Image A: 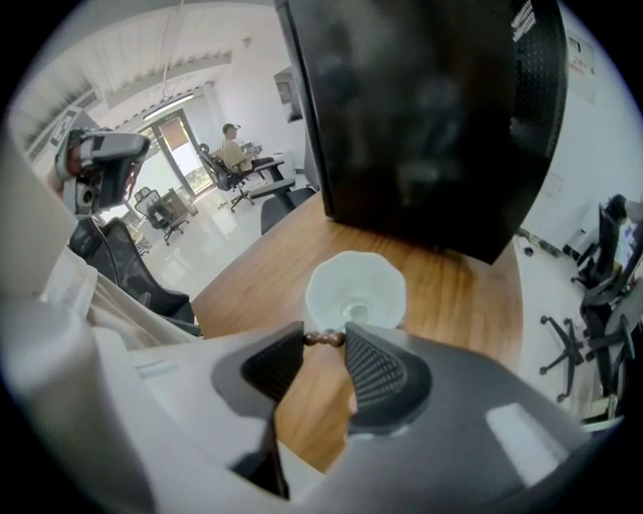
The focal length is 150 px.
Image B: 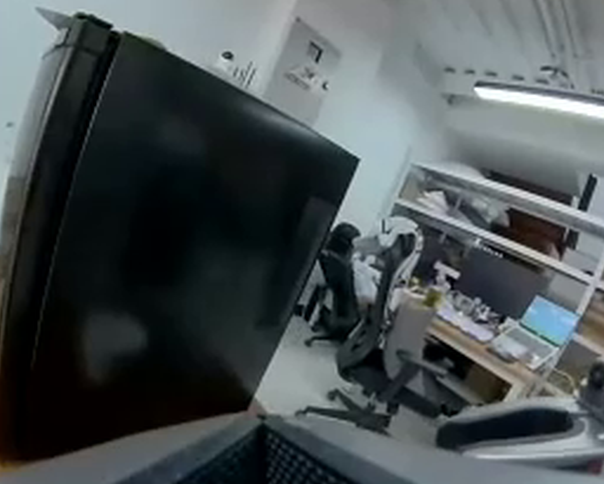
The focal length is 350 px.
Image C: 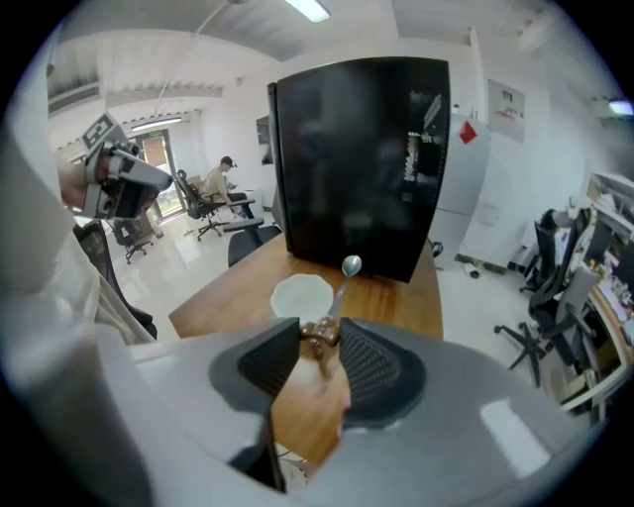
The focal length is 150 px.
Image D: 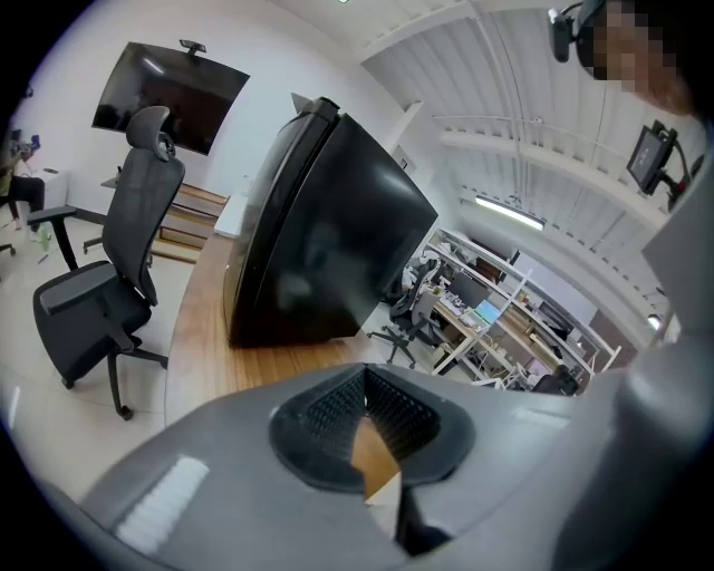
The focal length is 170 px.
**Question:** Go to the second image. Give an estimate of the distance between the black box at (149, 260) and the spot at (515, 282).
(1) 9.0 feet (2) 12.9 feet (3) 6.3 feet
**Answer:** (1) 9.0 feet

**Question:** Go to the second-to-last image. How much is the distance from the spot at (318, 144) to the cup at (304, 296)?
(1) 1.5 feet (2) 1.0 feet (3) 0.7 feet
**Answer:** (2) 1.0 feet

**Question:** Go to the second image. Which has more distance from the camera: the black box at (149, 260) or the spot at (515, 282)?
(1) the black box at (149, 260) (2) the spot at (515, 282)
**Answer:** (2) the spot at (515, 282)

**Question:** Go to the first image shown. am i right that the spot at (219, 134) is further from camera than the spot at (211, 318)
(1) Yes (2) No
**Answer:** (1) Yes

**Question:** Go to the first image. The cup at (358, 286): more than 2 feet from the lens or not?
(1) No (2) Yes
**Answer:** (1) No

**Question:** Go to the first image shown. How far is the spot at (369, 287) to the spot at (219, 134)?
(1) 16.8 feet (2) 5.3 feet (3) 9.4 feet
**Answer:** (1) 16.8 feet

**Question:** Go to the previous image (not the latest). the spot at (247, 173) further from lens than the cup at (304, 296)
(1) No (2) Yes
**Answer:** (2) Yes

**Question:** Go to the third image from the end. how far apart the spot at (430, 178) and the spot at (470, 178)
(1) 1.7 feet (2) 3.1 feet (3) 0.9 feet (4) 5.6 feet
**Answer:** (1) 1.7 feet

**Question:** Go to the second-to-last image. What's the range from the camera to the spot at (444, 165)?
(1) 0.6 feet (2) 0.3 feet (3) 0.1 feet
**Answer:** (1) 0.6 feet

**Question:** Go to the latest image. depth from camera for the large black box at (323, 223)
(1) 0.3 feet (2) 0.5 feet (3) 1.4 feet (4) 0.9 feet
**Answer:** (4) 0.9 feet

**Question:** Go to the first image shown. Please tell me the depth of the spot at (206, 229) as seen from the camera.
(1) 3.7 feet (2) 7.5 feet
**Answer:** (2) 7.5 feet

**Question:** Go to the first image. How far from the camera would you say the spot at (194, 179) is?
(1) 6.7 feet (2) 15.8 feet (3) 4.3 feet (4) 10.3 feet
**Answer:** (4) 10.3 feet

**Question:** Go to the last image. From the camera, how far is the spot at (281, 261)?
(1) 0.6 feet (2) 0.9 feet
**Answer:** (2) 0.9 feet

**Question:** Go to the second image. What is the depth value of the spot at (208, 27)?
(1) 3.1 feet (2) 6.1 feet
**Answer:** (2) 6.1 feet

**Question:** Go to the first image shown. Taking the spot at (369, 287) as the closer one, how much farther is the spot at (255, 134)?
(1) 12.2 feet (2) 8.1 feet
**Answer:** (2) 8.1 feet

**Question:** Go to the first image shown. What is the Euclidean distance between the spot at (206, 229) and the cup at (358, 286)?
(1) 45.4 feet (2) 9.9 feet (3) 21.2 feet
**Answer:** (2) 9.9 feet

